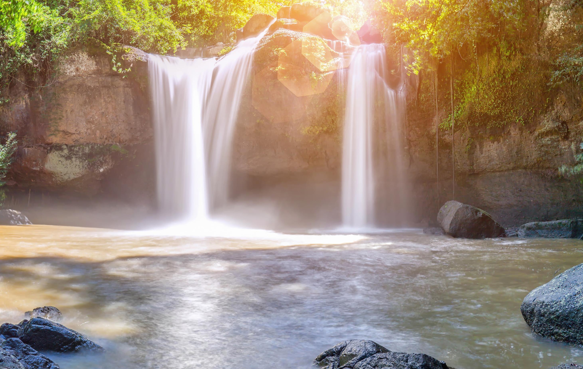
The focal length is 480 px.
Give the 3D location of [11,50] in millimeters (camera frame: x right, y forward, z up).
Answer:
(-10431, 19262, 4956)

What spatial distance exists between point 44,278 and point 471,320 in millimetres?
6443

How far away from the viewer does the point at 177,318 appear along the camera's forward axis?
5.55 m

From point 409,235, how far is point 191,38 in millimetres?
18314

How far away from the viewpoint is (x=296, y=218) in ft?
64.7

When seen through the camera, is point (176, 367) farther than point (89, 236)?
No

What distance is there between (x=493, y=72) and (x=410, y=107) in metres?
2.92

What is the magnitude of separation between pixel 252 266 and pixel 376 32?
1734cm

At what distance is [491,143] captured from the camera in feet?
49.4

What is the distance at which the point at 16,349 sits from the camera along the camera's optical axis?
409cm

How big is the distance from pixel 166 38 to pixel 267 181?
7.52 m

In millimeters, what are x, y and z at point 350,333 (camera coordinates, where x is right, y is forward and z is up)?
(625, 4943, -1577)

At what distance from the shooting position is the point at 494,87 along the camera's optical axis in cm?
1474

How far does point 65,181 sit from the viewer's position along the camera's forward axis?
1946cm

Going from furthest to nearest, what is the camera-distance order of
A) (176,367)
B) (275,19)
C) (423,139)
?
(275,19), (423,139), (176,367)

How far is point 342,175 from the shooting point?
18.0 metres

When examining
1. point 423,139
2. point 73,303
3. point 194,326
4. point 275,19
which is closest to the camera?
point 194,326

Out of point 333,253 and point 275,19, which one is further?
point 275,19

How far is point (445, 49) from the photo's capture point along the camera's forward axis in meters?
13.3

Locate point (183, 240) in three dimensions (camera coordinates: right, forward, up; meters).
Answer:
(-2.98, 13.44, -1.56)

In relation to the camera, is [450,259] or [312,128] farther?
[312,128]

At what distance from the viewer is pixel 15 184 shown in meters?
20.0

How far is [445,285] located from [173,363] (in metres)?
4.31
